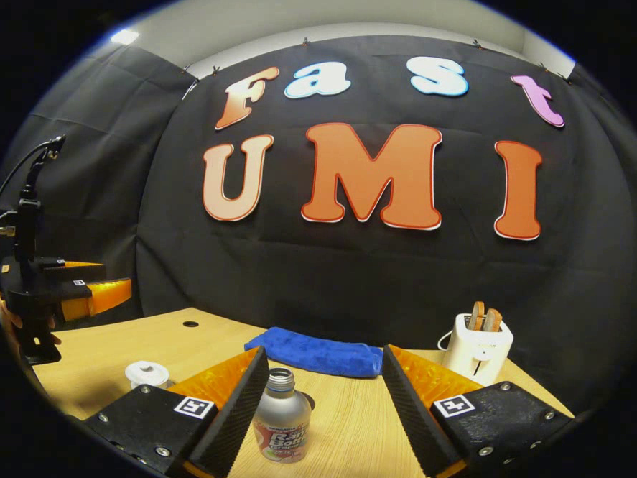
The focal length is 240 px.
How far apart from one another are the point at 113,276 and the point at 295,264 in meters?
0.70

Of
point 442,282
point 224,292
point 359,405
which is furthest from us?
point 224,292

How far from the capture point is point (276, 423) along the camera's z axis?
158mm

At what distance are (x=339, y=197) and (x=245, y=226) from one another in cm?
27.7

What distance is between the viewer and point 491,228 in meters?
0.44

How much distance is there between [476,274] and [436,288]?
0.11m

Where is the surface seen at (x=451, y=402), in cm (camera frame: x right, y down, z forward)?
(5.0, 6.6, 5.7)

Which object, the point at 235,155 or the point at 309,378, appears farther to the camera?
the point at 235,155

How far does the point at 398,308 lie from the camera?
0.51 meters

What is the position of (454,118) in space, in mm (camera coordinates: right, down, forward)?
(339, -358, 455)

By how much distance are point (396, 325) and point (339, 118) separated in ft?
2.00

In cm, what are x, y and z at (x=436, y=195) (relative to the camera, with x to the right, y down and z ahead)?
(26.3, -11.7, 48.1)

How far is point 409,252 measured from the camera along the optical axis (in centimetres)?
50.0

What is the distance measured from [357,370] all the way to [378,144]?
0.57 m

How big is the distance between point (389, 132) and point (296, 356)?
0.63 meters

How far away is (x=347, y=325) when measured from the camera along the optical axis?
54.4cm

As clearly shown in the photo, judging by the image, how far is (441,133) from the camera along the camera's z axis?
0.47m

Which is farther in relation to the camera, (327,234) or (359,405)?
(327,234)

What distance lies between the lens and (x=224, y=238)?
0.67 metres

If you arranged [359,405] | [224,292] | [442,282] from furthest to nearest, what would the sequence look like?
[224,292]
[442,282]
[359,405]

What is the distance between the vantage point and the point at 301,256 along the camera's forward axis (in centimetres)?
57.5

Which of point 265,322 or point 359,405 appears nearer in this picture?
point 359,405

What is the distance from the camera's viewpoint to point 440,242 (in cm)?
47.8
